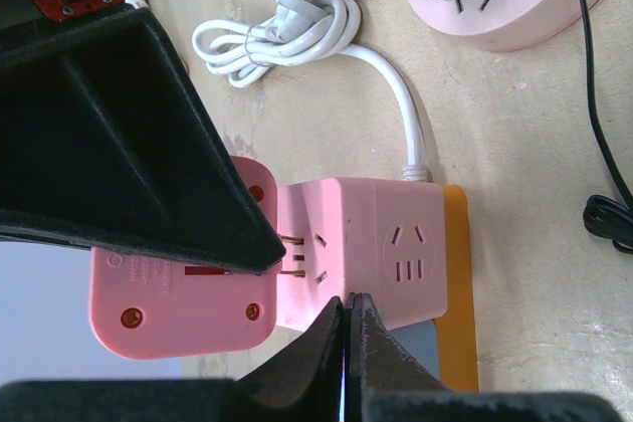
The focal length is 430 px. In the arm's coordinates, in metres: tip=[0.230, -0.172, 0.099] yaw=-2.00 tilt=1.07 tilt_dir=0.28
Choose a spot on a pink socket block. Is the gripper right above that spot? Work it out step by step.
Pink socket block: pixel (205, 307)
Going straight down, the gripper lands at: (411, 290)
Gap right in the image ≈ -0.020 m
Gap up in the image ≈ 0.001 m
Image right, in the arm's axes = (cos(yaw), sin(yaw)) = (cos(-2.00), sin(-2.00)) = (-0.416, -0.909)
Image up, in the arm's axes = (-sin(yaw), cos(yaw)) = (0.909, -0.416)
Move = gap right · image right + gap up · image up = -0.020 · (-0.416, -0.909) + 0.001 · (0.909, -0.416) = (0.009, 0.018) m
Target = tip + move = (0.230, -0.172) + (0.009, 0.018) = (0.239, -0.154) m
Length of the move = √(0.009² + 0.018²) = 0.02012 m
Lined up (within 0.02 m)? 0.02012 ≥ 0.02, so no
